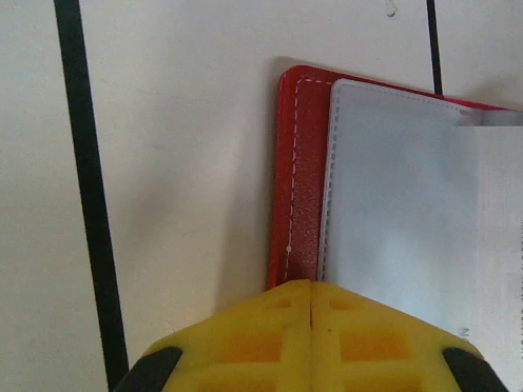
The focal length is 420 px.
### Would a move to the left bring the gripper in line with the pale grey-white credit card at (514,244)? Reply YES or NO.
NO

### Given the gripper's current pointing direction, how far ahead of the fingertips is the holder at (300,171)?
13 mm.

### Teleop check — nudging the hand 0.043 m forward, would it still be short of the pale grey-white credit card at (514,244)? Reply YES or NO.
NO

